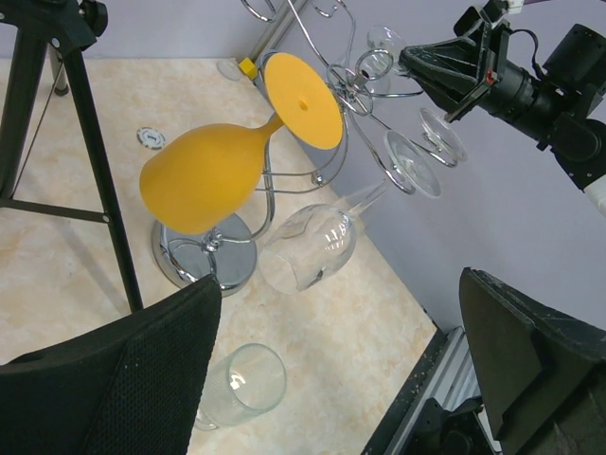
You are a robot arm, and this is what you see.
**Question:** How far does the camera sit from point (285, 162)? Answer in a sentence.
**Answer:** I'd estimate 31.5 inches.

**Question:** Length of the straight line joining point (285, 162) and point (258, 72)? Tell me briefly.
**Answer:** 9.3 inches or so.

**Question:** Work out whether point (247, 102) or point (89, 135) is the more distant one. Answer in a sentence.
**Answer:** Point (247, 102) sits farther back.

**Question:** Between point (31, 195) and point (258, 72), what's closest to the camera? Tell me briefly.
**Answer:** Closer: point (31, 195)

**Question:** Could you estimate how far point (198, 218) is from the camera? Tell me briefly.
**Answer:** Looks like 14.0 inches.

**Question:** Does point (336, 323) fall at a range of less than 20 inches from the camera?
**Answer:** Nope

